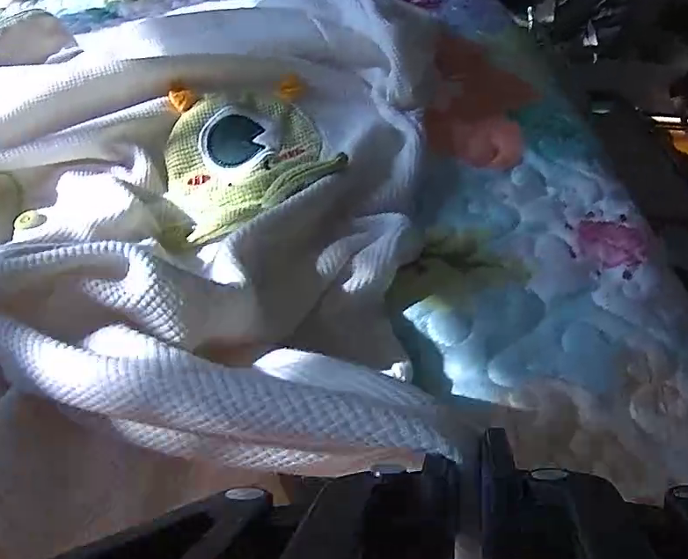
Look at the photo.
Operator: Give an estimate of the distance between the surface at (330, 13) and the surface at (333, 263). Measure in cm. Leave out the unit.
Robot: 21.0
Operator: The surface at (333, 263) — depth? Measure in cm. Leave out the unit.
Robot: 29.4
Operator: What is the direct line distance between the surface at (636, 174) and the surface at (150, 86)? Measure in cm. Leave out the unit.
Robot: 122.9
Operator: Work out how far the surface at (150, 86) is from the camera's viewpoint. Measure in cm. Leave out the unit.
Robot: 37.9
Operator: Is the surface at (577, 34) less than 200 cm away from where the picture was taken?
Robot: Yes.
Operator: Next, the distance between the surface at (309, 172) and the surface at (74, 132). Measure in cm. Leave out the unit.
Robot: 14.6
